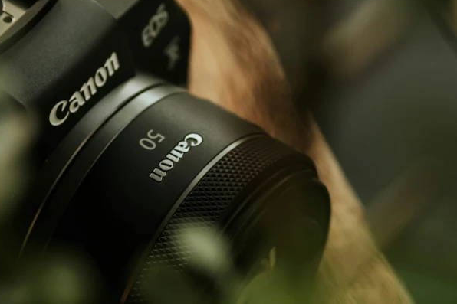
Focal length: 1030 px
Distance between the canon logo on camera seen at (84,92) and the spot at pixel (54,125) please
Just about 12 mm.
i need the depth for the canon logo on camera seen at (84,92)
Its depth is about 248 mm.
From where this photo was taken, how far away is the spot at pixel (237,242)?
I'd estimate 233 mm.
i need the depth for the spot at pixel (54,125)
Approximately 241 mm.
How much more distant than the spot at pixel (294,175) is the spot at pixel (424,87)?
98 mm farther.
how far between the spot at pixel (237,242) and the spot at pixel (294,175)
25 mm
